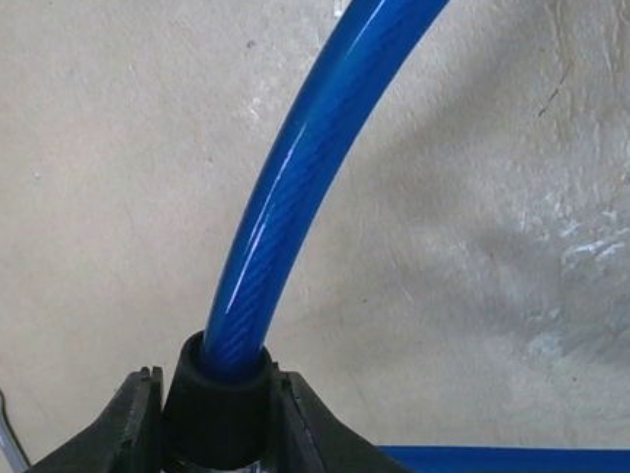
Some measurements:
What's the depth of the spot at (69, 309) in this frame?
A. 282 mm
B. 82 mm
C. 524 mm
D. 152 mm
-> A
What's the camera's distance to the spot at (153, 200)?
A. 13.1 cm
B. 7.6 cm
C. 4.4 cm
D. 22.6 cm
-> D
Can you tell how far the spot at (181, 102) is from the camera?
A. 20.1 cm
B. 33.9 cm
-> A
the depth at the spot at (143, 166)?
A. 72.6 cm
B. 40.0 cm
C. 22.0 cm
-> C
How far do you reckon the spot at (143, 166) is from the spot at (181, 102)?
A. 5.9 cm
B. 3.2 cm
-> B
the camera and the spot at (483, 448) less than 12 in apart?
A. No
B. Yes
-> B
